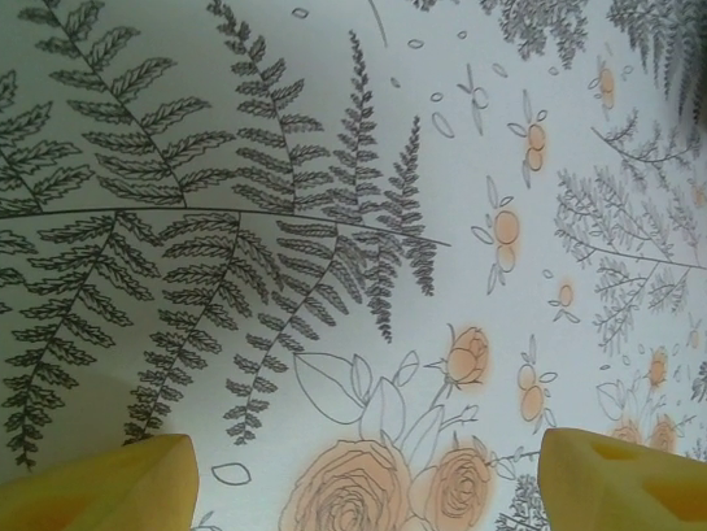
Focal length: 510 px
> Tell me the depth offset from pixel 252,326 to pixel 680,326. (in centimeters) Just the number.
14.3
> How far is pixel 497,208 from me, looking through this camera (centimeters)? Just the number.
16.1
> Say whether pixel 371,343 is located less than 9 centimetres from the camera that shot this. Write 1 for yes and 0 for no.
0
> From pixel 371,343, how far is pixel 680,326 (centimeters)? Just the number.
20.3
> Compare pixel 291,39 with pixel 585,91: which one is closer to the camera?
pixel 291,39
